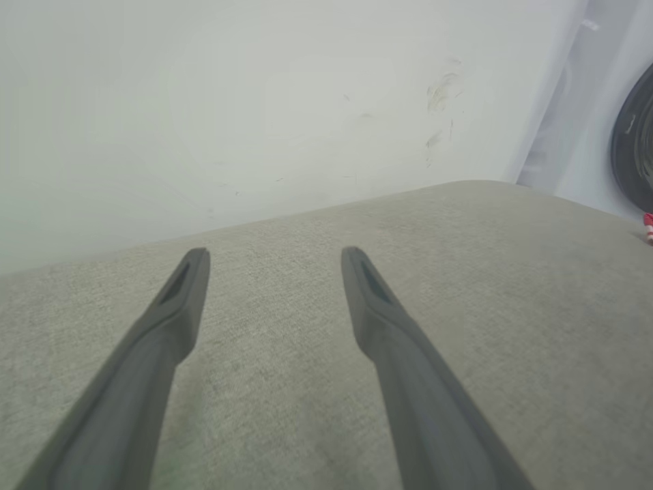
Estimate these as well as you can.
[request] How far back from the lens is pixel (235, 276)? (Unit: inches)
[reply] roughly 8.6 in
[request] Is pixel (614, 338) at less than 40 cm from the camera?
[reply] yep
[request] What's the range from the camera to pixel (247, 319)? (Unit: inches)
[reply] roughly 7.1 in
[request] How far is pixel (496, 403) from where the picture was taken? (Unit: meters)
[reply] roughly 0.157 m
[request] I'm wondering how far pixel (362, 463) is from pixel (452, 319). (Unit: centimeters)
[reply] roughly 11.0 cm
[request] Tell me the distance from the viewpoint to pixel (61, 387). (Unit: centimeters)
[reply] roughly 13.0 cm
